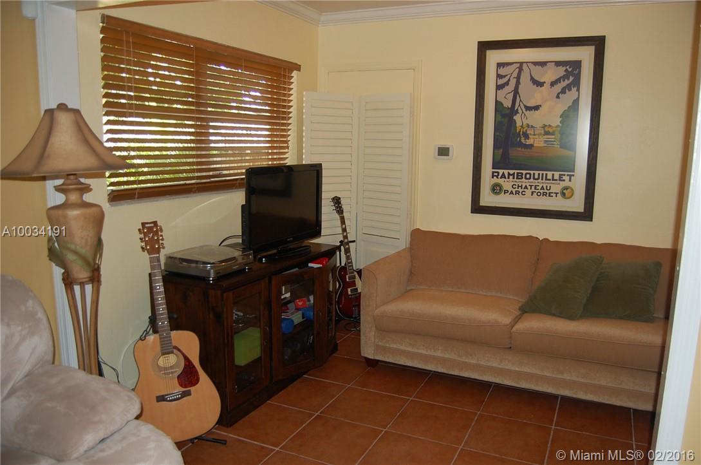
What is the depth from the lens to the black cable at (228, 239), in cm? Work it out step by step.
Opposite edges: (219, 242), (241, 236)
True span parallel to the image plane ≈ 14.3 cm
Apparent span = sqrt((241 - 219)^2 + (242 - 236)^2) = 23 px
Focal length ≈ 520 px
Distance from the camera = focal length * true span / apparent span = 520 * 14.3 / 23 = 323.3 cm
